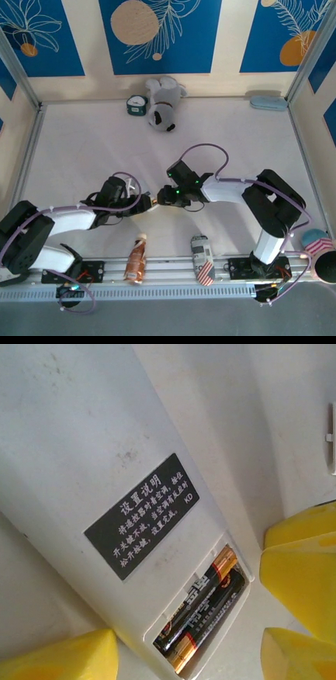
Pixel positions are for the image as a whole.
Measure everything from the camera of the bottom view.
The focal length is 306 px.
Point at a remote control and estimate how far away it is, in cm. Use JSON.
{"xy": [53, 460], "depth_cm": 6.7}
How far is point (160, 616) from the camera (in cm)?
8.9
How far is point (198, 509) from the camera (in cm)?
9.7
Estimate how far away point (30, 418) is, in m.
0.064
